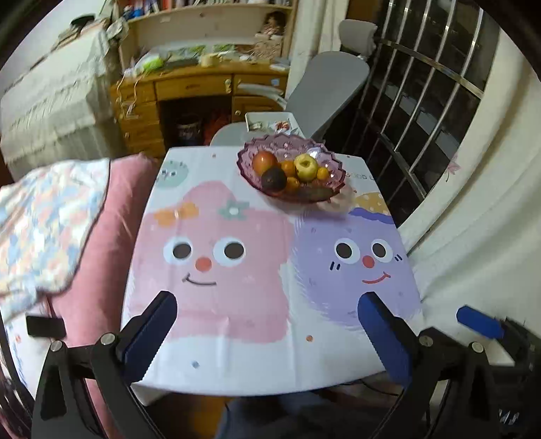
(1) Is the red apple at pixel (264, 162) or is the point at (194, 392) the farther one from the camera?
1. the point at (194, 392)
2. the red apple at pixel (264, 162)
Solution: 2. the red apple at pixel (264, 162)
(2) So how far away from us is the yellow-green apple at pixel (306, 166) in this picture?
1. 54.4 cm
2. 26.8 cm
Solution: 1. 54.4 cm
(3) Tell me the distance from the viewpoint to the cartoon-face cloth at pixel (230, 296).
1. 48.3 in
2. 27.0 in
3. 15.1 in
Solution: 3. 15.1 in
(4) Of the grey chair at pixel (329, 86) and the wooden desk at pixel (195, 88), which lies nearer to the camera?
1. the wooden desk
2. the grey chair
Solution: 2. the grey chair
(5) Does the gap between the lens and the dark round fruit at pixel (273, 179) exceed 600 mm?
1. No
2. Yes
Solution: 1. No
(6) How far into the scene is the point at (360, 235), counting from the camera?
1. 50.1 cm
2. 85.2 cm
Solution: 1. 50.1 cm
